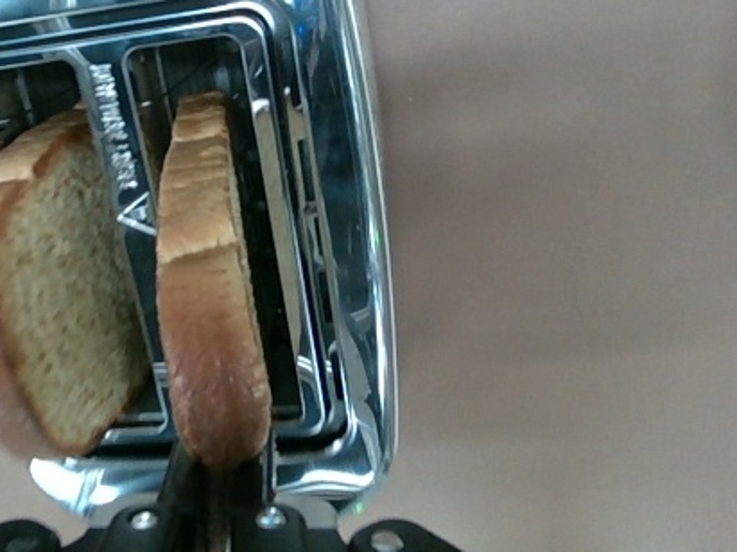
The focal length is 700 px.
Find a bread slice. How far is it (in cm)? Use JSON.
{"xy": [36, 309], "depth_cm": 21.2}
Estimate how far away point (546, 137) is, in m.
0.382
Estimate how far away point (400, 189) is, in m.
0.404
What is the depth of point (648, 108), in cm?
37.0
